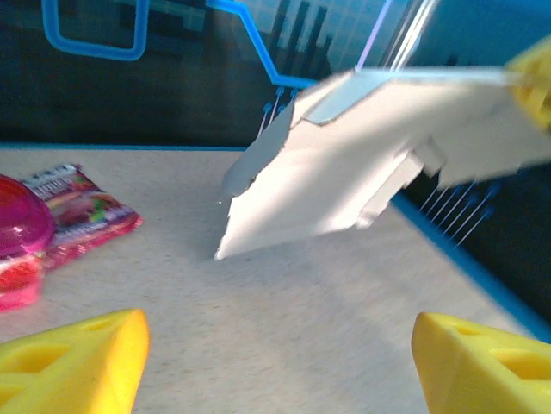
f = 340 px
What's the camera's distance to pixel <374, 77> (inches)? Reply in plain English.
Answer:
Pixel <374, 77> has a depth from the camera of 5.7 inches.
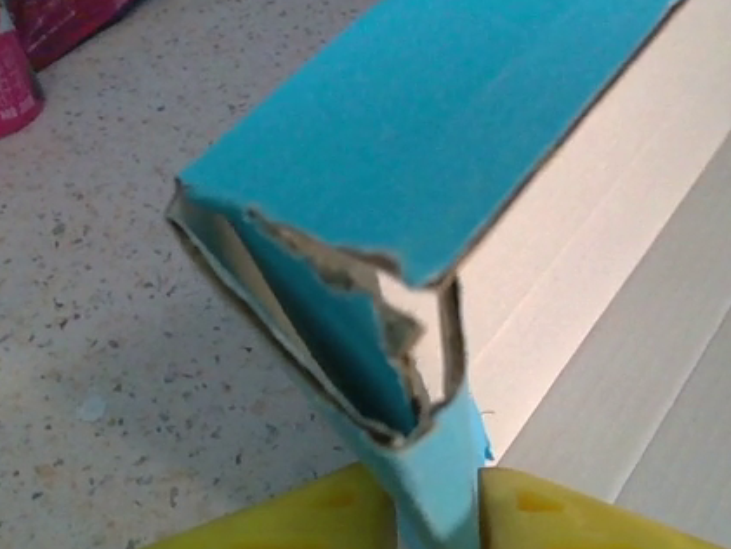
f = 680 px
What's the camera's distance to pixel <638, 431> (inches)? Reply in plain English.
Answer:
Pixel <638, 431> has a depth from the camera of 6.5 inches.
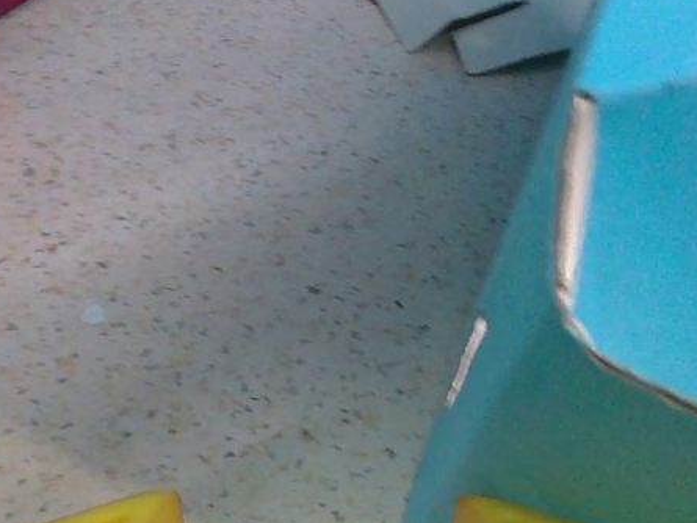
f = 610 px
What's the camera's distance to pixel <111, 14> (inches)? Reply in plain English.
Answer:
Pixel <111, 14> has a depth from the camera of 11.3 inches.
